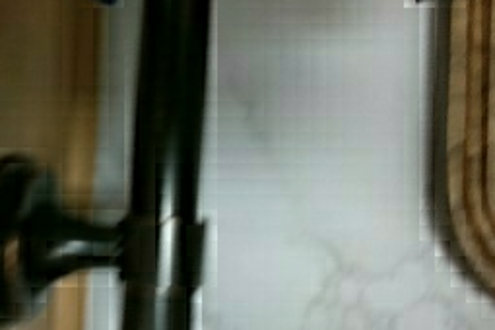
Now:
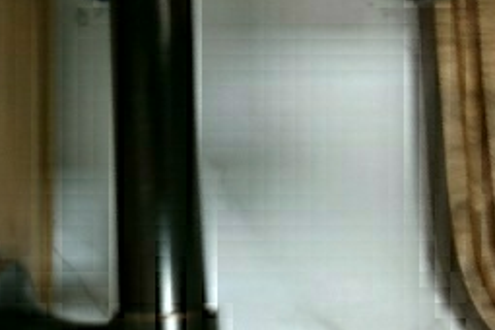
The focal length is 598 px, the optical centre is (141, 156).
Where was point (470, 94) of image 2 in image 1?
[477, 48]
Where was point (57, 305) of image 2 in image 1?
[92, 217]
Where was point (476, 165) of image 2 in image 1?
[475, 113]
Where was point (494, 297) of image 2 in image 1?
[477, 232]
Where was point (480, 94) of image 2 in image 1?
[486, 47]
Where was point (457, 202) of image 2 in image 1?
[453, 145]
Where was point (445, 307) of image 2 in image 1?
[434, 238]
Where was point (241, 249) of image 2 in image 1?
[258, 177]
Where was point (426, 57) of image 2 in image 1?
[441, 12]
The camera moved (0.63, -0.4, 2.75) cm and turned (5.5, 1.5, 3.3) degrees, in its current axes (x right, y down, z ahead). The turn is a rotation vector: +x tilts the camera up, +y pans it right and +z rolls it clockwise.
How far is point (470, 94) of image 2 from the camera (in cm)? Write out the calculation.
In image 1: (477, 48)
Lens distortion: small
Corrected for the turn = (477, 48) rotated by (-5.5, -1.5, -3.3) degrees = (447, 89)
Shift in x = 447 − 470 = -23 px
Pixels from centre = 447 − 141 = 306 px
Depth = (focal length × move right − pixels from centre × move ahead) ÷ shift = (598 × 0.63 − 306 × 2.75) ÷ (-23) = (376.74 − 841.5) ÷ (-23) = -464.76 ÷ (-23) = 20.2 cm
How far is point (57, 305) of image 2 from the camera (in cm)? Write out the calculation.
In image 1: (92, 217)
Lens distortion: small
Corrected for the turn = (92, 217) rotated by (-5.5, -1.5, -3.3) degrees = (81, 279)
Shift in y = 279 − 305 = -26 px
Pixels from centre = 279 − 156 = 123 px
Depth = (focal length × move down − pixels from centre × move ahead) ÷ shift = (598 × (-0.4) − 123 × 2.75) ÷ (-26) = (-239.2 − 338.25) ÷ (-26) = -577.45 ÷ (-26) = 22.2 cm
